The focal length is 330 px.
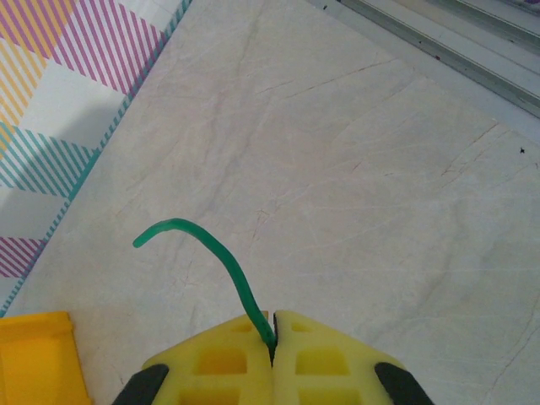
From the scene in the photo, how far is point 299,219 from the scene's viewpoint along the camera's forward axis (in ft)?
0.753

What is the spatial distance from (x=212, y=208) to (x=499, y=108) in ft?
0.680

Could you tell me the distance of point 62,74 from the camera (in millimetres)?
357

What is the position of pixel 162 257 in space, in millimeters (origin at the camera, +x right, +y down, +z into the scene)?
(-97, 50, 309)

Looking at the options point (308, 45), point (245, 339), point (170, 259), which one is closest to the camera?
point (245, 339)

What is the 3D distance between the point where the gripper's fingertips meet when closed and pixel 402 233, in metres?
0.124

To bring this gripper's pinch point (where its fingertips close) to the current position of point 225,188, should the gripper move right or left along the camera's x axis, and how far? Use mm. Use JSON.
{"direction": "left", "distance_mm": 35}

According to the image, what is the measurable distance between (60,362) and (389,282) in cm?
35.1

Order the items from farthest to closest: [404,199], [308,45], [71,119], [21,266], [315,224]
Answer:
[21,266] > [71,119] > [308,45] > [315,224] > [404,199]

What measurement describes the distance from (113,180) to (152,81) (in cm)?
12.1

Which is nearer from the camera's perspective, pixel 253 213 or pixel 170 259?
pixel 253 213

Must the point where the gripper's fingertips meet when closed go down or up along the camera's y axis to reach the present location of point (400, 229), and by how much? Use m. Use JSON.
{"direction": "up", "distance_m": 0.020}

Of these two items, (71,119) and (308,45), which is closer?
(308,45)

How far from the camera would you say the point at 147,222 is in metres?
0.330

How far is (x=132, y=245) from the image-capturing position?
34.0 cm

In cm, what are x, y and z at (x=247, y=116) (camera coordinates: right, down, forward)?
(-1.5, -7.2, 27.2)

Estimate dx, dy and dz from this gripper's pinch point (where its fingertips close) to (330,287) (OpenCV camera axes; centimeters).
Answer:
(3.9, 1.8, 11.6)

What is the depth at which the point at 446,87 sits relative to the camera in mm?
187

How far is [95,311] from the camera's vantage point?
14.20 inches

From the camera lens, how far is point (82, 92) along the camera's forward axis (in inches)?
14.97

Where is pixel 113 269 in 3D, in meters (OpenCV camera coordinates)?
(-0.163, 0.070, 0.353)

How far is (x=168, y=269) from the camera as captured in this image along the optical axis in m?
0.301

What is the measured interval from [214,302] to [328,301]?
99 millimetres

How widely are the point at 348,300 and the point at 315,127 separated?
118mm

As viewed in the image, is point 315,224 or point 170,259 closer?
point 315,224

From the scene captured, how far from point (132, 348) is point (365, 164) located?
10.68 inches

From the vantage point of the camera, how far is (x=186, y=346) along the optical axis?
0.231 ft
